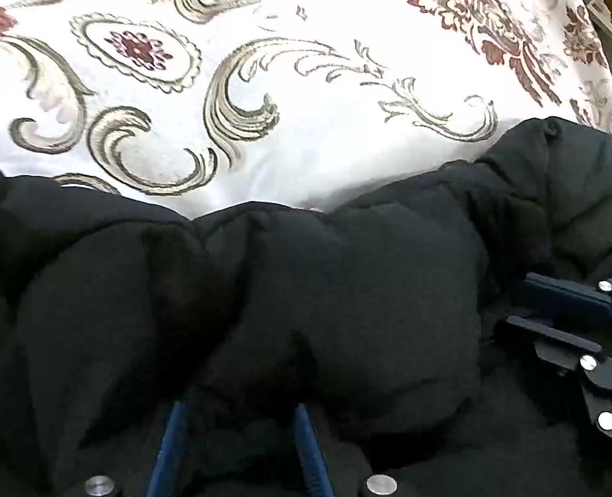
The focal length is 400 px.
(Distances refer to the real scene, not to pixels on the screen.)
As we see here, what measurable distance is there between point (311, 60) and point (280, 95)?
30 millimetres

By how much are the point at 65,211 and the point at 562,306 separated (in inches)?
7.98

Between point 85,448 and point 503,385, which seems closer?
point 85,448

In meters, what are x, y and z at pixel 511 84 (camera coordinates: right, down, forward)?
(0.146, -0.118, 0.237)

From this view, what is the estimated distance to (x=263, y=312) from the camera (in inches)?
4.37

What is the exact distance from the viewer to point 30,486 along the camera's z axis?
0.07 meters

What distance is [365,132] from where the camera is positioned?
0.693ft

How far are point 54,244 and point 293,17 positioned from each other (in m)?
0.19

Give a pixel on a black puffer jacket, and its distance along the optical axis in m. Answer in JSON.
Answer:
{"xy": [50, 326], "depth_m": 0.089}

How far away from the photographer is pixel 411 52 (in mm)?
219

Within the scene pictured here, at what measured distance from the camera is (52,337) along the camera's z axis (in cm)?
8.8

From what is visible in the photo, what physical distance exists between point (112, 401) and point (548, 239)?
0.20 meters

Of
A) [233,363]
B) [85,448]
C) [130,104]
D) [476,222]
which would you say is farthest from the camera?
[130,104]

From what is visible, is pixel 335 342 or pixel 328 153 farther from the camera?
pixel 328 153

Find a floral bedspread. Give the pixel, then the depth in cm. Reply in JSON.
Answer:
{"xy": [141, 52], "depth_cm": 20.2}

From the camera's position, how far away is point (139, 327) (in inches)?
3.85

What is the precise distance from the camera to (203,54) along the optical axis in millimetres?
216

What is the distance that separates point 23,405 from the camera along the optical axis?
0.08 meters

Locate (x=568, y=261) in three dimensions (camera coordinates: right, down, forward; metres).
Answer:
(0.141, 0.001, 0.179)
